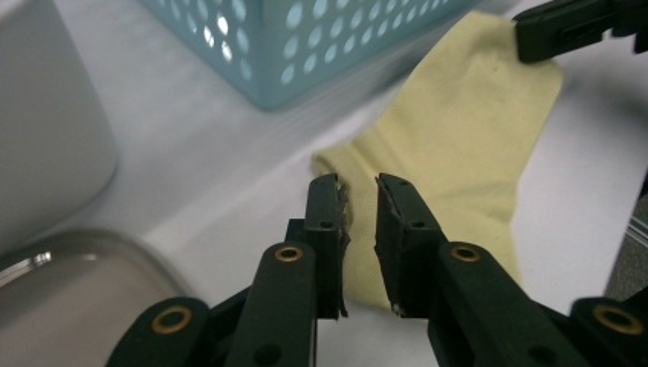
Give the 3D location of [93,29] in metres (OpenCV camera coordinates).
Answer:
(-0.133, -0.089, 0.190)

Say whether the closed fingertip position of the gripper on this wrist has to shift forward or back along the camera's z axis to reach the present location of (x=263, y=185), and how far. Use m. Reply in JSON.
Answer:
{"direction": "forward", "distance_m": 0.038}

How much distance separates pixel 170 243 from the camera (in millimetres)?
130

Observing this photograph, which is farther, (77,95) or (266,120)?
(266,120)

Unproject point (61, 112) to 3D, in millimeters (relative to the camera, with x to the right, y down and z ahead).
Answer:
(-80, -22, 100)

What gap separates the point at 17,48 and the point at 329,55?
0.128 m

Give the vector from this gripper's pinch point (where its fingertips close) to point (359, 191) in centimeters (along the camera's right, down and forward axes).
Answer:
(0.6, -0.4, 3.1)

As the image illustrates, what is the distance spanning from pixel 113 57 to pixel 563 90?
287 millimetres

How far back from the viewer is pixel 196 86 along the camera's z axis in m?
0.178

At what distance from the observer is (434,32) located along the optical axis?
245mm

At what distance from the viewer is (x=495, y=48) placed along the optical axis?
0.189 metres

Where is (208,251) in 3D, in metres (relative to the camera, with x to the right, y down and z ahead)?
(-0.046, 0.027, 0.131)

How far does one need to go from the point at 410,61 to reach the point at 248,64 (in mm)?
116

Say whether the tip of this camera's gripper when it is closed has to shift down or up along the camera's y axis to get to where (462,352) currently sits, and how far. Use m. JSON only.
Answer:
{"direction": "down", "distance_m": 0.025}

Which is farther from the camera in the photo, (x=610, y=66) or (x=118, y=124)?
(x=610, y=66)

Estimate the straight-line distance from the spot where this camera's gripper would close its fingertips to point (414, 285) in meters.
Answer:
0.042

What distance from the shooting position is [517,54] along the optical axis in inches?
7.56

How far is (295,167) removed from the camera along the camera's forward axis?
15.9 cm

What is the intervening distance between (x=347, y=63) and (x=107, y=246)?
0.502ft

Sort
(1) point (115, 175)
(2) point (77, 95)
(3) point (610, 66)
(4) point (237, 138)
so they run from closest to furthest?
(2) point (77, 95) → (1) point (115, 175) → (4) point (237, 138) → (3) point (610, 66)

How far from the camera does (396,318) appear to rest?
0.127m

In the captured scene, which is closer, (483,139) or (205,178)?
(205,178)

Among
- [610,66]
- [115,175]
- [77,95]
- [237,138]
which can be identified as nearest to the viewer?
[77,95]

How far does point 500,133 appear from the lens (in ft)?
0.600

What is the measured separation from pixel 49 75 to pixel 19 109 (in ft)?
0.039

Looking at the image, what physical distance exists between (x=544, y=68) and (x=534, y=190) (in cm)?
7.8

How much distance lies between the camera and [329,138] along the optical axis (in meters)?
0.173
